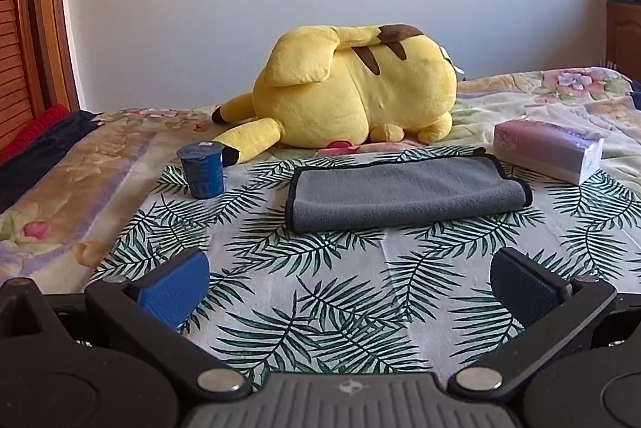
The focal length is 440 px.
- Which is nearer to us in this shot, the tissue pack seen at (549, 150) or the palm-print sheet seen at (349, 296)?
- The closer one is the palm-print sheet.
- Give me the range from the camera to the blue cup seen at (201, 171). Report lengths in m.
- 0.562 m.
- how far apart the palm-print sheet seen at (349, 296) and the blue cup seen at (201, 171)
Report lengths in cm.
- That's roughly 29.1 cm.
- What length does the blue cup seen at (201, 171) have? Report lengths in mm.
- 79 mm end to end.
